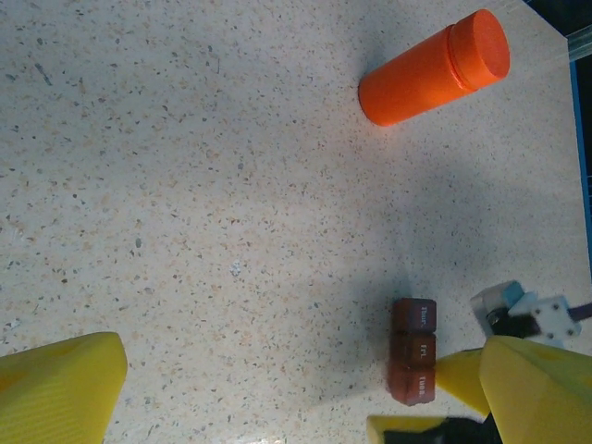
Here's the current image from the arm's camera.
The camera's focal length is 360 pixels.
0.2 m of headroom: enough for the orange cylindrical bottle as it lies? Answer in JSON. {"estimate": true}
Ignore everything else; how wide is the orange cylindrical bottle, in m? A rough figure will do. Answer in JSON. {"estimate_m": 0.05}
